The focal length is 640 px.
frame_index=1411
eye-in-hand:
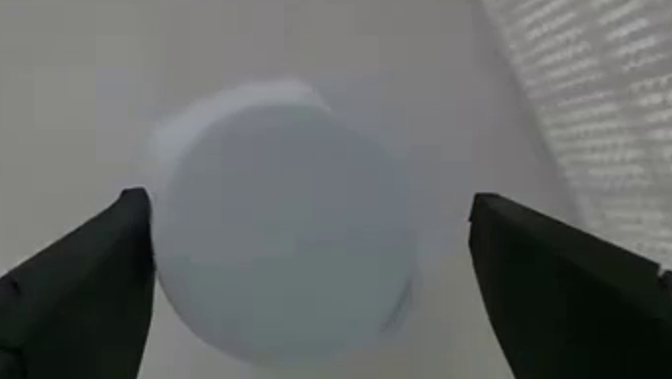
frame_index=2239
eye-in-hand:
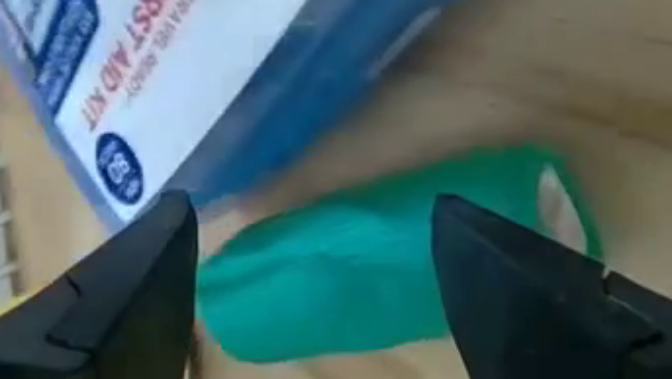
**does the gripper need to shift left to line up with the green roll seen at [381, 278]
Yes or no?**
No.

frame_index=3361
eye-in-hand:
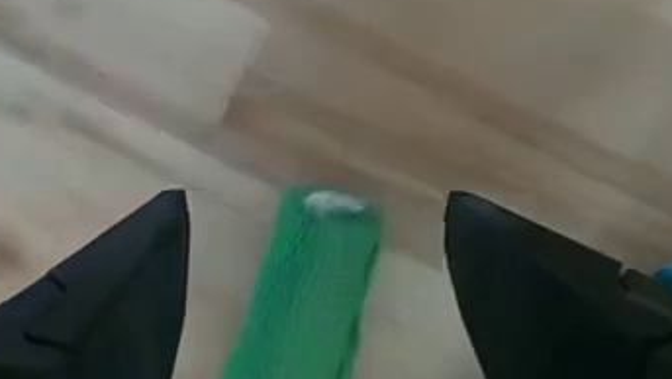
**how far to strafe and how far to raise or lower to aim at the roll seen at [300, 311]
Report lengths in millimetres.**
1 mm to the left, 66 mm down.

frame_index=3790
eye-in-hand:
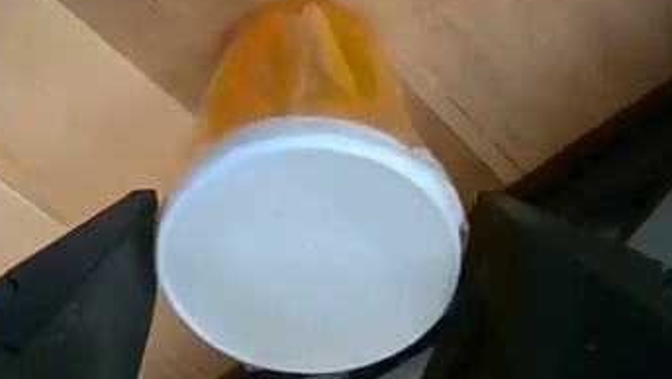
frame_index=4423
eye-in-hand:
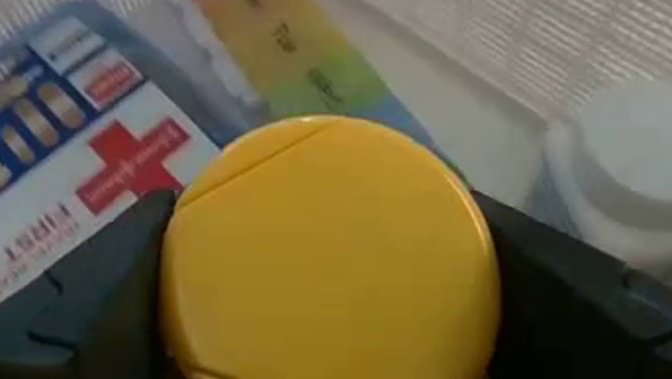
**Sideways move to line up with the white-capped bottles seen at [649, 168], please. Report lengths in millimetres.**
90 mm to the right.

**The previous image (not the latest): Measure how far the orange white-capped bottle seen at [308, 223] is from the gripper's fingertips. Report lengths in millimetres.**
17 mm.

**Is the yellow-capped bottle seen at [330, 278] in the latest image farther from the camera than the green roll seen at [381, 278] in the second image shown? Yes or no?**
No.

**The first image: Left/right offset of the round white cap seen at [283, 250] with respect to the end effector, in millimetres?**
8 mm to the left.

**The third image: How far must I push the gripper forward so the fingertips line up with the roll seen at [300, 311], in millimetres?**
59 mm.

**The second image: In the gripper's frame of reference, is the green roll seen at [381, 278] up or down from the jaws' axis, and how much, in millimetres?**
31 mm down.

